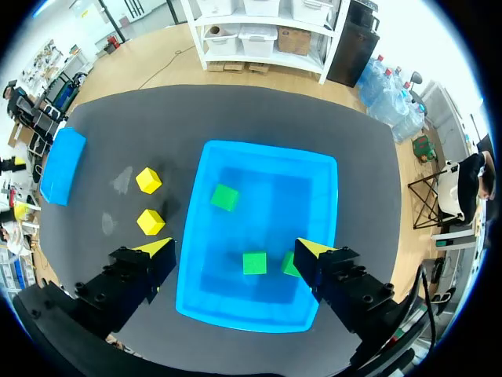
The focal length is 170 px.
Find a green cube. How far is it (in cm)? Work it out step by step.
Pixel: (225, 196)
Endpoints: (214, 193), (236, 202)
Span in pixels = √((236 - 214)² + (202 - 193)²) = 24 px
Actual span ≈ 3.2 cm
Depth = focal length × actual span / span in pixels = 170 × 3.2 / 24 = 22.7 cm
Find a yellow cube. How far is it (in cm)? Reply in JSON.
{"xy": [149, 181], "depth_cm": 24.3}
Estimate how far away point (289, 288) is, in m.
0.21
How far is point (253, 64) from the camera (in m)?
1.20
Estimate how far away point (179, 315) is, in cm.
20.9
